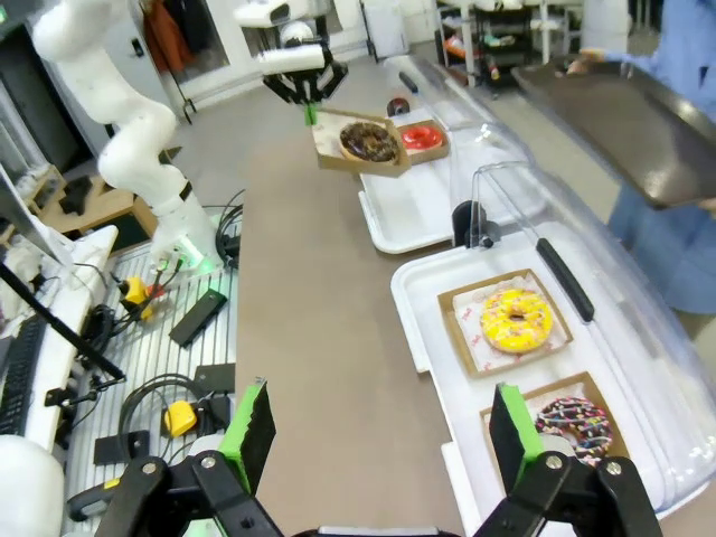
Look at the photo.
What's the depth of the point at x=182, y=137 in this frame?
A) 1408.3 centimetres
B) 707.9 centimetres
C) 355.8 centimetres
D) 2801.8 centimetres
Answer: C
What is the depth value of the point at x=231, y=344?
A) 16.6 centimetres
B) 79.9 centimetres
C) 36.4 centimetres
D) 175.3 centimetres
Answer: B
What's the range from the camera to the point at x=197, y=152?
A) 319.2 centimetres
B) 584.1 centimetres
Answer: A
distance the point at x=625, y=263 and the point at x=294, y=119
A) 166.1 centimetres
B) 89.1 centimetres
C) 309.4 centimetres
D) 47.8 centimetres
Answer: C
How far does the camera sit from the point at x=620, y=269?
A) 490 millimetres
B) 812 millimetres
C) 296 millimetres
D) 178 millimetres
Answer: A
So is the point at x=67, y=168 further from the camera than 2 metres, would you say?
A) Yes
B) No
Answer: A
